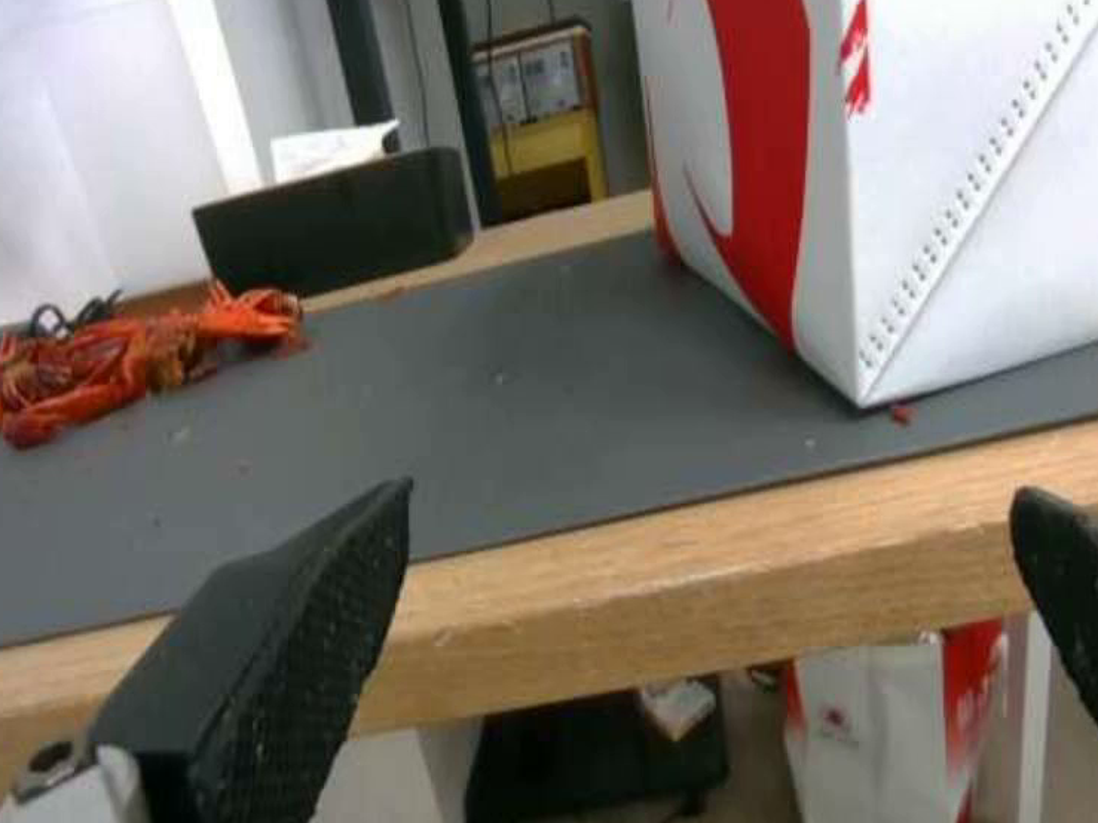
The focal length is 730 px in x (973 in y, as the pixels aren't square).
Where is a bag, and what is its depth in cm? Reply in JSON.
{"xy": [884, 722], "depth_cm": 95.2}
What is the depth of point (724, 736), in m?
1.207
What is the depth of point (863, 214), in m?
0.205
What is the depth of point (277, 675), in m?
0.080
